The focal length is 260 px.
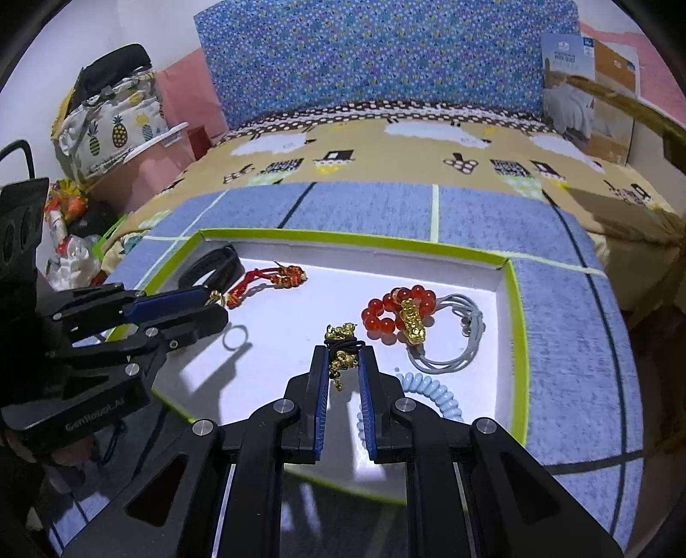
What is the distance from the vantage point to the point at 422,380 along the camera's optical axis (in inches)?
5.27

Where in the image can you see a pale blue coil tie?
(433, 395)

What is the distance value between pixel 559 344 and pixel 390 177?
0.43m

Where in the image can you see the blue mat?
[570, 335]

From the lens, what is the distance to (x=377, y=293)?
0.19 metres

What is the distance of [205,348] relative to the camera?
0.17 metres

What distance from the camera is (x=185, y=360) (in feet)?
0.55

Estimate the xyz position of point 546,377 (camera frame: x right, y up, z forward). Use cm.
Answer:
(12.6, -5.5, 11.9)

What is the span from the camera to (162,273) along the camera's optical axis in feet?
0.67

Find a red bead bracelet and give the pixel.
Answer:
(393, 311)

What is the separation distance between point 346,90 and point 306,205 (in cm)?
109.7

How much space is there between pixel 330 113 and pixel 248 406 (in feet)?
3.98

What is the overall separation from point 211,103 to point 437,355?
1615 mm

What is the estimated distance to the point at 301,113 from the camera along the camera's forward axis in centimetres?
108.7

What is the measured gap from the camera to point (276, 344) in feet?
0.56

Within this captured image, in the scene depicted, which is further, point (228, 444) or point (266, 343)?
point (266, 343)

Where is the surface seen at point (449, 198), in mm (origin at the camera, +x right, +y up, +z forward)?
(118, 98, 259)

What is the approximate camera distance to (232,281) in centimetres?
21.6

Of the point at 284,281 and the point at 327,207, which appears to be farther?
the point at 327,207

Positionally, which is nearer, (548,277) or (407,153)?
(548,277)
